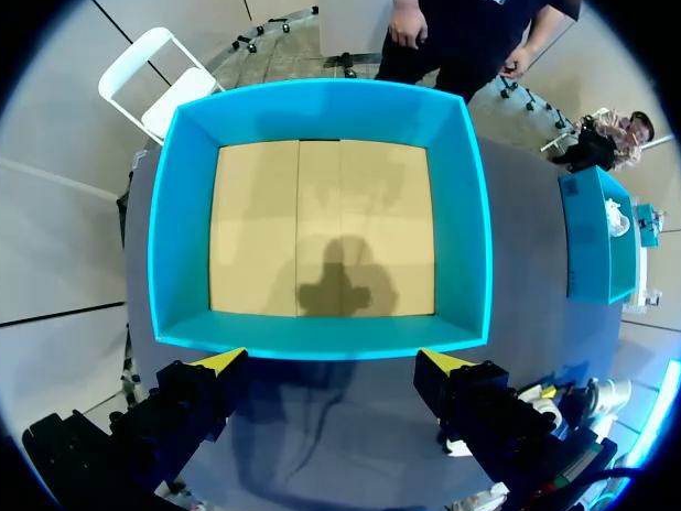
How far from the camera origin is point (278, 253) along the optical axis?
337 mm

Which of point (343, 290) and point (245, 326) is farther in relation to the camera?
point (343, 290)

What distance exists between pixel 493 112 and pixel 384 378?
184.5cm

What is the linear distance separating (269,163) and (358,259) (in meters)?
0.207

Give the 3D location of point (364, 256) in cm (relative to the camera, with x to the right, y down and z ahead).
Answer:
(3.5, 0.1, 34.2)

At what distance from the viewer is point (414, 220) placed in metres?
0.347

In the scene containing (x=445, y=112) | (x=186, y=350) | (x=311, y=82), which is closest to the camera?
(x=311, y=82)

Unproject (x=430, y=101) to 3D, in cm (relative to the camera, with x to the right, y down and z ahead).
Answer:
(11.3, -19.3, 23.0)

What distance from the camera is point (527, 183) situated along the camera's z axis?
0.366m

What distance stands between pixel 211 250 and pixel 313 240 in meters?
0.167

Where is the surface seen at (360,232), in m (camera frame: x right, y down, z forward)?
(0.030, -0.033, 0.343)

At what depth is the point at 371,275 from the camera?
341 millimetres

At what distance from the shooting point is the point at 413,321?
0.995ft

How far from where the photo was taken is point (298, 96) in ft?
0.771

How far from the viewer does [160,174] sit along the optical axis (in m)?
0.201

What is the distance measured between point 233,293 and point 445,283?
0.318m

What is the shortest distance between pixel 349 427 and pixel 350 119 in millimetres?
499

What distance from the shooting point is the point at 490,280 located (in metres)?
0.209

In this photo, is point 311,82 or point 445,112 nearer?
point 311,82

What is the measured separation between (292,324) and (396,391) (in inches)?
8.46

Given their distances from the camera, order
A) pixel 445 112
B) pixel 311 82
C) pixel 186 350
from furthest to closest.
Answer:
pixel 186 350 → pixel 445 112 → pixel 311 82

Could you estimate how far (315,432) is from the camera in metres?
0.329
